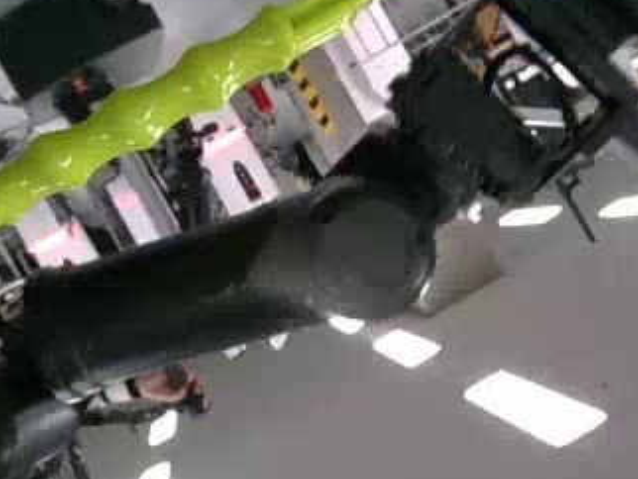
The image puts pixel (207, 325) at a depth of 43.5 cm.
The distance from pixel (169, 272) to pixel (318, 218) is 8.9 cm.
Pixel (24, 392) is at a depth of 42.7 cm.
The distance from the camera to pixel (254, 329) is 44.2 cm.
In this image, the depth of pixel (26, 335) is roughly 43.7 cm.
